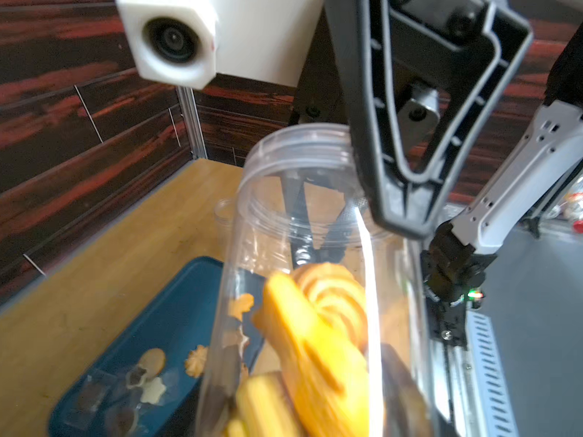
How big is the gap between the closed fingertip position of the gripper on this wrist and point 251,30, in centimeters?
12.2

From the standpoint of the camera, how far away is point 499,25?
0.07 meters

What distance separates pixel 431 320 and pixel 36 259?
0.75 metres

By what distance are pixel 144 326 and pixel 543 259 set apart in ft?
2.73

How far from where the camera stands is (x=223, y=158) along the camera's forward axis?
33.33 inches

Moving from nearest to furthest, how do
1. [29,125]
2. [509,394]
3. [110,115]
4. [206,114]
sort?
[509,394]
[29,125]
[110,115]
[206,114]

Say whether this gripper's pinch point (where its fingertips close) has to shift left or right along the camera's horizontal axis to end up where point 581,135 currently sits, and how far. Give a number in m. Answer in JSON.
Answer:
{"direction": "right", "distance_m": 0.323}

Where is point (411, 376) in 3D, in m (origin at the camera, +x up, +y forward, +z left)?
(-0.039, 0.063, -0.032)

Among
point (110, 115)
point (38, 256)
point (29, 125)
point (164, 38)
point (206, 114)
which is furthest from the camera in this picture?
point (206, 114)

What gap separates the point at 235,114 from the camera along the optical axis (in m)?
0.74

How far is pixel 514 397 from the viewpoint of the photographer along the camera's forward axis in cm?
34.4

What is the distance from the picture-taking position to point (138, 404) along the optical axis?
1.131 ft

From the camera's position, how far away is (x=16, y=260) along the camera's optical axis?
464 mm

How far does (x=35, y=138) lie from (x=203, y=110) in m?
0.40

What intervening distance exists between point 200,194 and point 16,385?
0.46m

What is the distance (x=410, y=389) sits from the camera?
6.1 centimetres

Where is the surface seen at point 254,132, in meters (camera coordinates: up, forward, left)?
(0.245, 0.755, 0.109)

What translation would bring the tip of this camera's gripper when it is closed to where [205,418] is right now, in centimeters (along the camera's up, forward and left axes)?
(0.4, -3.2, 2.6)

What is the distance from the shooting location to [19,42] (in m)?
0.41

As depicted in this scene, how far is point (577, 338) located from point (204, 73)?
2.184 feet

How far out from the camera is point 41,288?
0.48 meters

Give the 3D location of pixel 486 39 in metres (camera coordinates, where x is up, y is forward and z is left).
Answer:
(0.049, 0.069, -0.056)

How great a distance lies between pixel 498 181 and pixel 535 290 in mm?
300

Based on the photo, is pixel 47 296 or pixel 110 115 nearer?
pixel 47 296

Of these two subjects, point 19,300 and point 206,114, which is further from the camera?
point 206,114

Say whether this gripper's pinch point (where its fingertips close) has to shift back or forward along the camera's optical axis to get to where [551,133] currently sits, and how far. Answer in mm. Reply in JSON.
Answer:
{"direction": "forward", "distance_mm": 188}
